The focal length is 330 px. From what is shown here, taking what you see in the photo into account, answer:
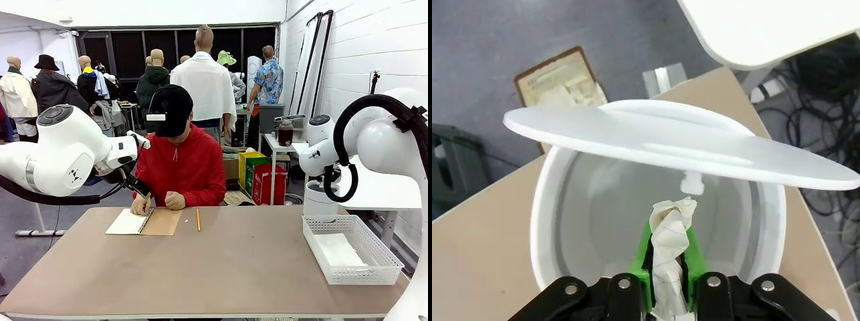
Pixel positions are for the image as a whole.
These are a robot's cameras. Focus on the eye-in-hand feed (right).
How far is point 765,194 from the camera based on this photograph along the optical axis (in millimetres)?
172

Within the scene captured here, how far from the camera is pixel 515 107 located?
121.6cm

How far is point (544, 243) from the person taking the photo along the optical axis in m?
0.165

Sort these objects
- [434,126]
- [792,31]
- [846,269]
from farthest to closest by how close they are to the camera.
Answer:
[846,269] > [434,126] > [792,31]

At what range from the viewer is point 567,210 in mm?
205

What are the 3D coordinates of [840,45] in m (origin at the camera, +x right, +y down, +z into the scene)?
(0.814, -0.484, 1.161)

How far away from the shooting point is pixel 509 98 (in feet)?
3.997

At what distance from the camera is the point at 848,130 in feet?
3.886

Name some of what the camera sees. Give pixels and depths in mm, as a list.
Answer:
- floor (486, 22): 1254 mm

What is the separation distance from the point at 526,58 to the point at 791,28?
45.32 inches

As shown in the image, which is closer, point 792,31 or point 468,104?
point 792,31

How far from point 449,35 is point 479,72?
28.4 cm

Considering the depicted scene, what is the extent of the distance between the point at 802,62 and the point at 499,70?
1224 millimetres

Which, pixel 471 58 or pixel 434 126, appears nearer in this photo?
pixel 434 126

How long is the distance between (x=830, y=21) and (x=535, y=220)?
0.375 metres

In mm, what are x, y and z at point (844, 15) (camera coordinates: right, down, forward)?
(241, -178, 326)

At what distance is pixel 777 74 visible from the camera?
1214 millimetres

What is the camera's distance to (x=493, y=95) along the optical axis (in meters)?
1.219
